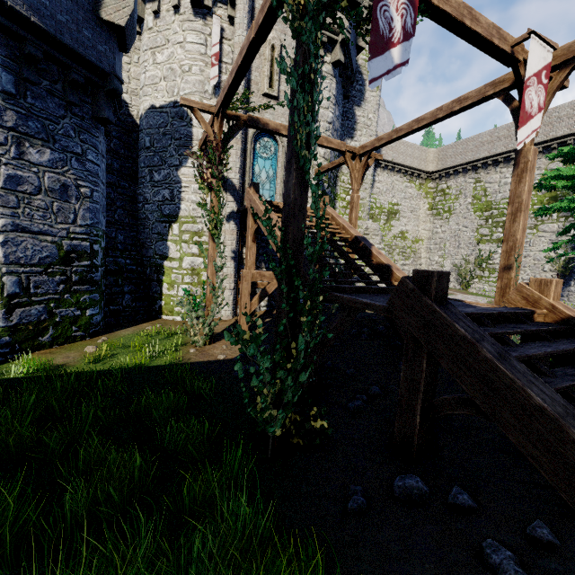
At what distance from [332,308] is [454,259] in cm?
2420

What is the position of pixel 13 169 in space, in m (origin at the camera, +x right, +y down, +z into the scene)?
(-6.97, -3.00, 7.30)

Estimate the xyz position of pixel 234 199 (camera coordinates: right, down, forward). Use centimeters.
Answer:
(-238, -389, 1277)

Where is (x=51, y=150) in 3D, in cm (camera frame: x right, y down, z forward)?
(-661, -384, 806)

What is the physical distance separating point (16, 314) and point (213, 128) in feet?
25.1

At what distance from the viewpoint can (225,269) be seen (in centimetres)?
1312

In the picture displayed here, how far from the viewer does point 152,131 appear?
12.9 meters

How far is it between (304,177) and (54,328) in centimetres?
893

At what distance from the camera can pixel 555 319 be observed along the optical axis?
191 inches

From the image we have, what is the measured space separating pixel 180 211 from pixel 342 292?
926cm

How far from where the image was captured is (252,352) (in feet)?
12.1

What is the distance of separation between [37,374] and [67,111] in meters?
7.33

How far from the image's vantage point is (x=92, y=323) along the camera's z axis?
9.81m

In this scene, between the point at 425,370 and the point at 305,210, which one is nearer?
the point at 425,370

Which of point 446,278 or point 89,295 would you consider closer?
point 446,278

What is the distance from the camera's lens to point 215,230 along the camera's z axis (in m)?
9.42

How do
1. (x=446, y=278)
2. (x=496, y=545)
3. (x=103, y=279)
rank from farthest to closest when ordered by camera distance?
(x=103, y=279), (x=446, y=278), (x=496, y=545)

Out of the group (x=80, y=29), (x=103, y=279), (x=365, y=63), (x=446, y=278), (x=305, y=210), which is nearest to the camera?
(x=446, y=278)

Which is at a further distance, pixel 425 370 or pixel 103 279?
pixel 103 279

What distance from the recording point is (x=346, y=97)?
57.4 ft

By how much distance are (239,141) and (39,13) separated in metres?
6.80

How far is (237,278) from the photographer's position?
1363cm

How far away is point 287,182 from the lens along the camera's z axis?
423 centimetres
